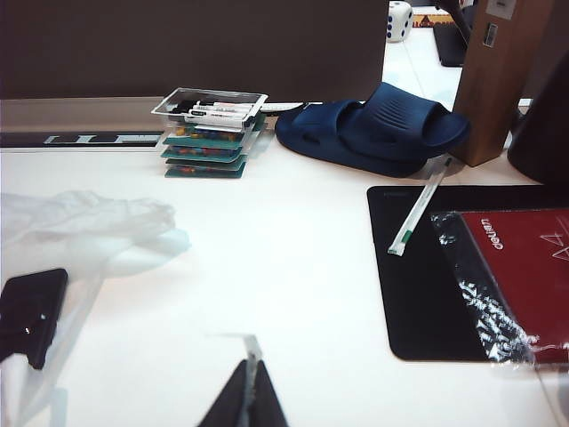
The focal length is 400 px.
Question: Work out how far the spot at (443, 108) is from the camera's viewpoint. In centimetres, please. Tell me briefly.
Answer: The camera is separated from the spot at (443, 108) by 62.5 centimetres.

Question: Work out how far the spot at (69, 128) is from the camera's viewpoint. In centimetres, please. Tell me briefly.
Answer: The camera is separated from the spot at (69, 128) by 82.8 centimetres.

Question: Work out how far the spot at (264, 348) is from the camera's viewpoint. In centimetres, please. Tell me briefly.
Answer: The camera is separated from the spot at (264, 348) by 42.2 centimetres.

Question: Work out how far the spot at (252, 337) is from the camera's viewpoint. In centimetres, please. Tell me briefly.
Answer: The camera is separated from the spot at (252, 337) by 43.2 centimetres.

Question: Work out how far the spot at (130, 106) is from the camera's viewpoint. In centimetres, please. Tell me briefly.
Answer: The camera is separated from the spot at (130, 106) by 79.9 centimetres.

Question: Work out how far the spot at (132, 122) is from the camera's viewpoint. In centimetres, please. Tell me briefly.
Answer: The camera is separated from the spot at (132, 122) by 81.9 centimetres.

